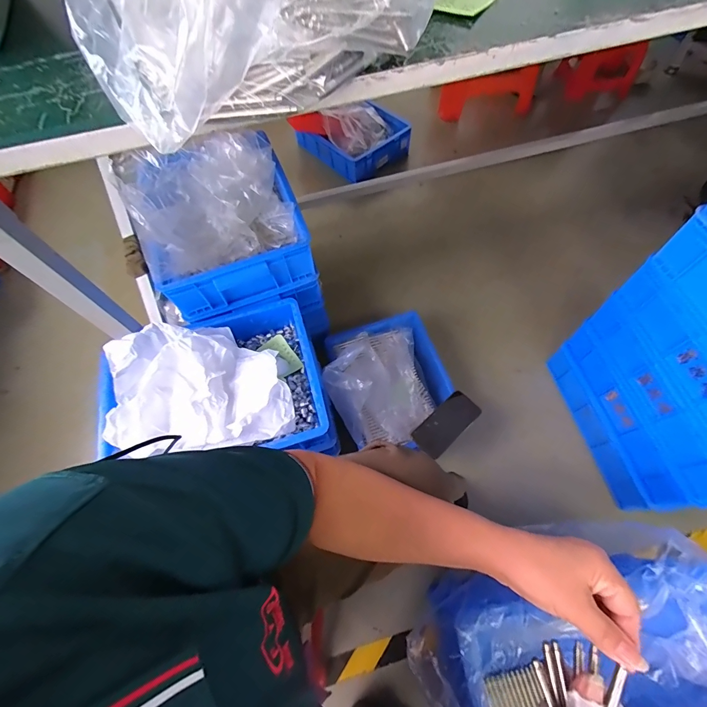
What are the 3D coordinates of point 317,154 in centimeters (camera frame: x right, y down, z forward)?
(-14.3, -79.9, 137.2)

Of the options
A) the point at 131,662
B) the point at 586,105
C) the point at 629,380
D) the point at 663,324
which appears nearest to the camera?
the point at 131,662

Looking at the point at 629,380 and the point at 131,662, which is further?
the point at 629,380

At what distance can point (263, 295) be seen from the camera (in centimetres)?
72.9

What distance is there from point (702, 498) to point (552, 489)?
0.312 meters

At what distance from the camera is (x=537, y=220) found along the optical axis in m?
1.123

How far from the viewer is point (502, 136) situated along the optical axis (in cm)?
151.5

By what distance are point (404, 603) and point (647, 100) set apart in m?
2.133

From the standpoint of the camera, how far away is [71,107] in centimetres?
30.7

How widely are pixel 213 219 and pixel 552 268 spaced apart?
917mm

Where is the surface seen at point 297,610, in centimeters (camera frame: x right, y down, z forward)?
(-7.0, 32.1, 42.7)

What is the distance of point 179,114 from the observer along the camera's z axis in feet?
0.835

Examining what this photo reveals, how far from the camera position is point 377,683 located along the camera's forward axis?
26.58 inches

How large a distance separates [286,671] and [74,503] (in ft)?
0.653

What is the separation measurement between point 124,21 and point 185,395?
0.485 meters

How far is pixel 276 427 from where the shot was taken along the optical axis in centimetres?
60.1

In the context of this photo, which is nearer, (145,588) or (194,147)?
(145,588)

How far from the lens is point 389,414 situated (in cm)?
77.1

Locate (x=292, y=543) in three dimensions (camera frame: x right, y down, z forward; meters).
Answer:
(-0.051, 0.160, 0.286)

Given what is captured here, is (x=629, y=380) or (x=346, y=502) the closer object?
(x=346, y=502)

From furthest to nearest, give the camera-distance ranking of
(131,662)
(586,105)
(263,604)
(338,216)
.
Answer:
(586,105) → (338,216) → (263,604) → (131,662)

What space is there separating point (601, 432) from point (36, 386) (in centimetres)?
164.1

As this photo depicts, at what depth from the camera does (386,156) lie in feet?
4.254
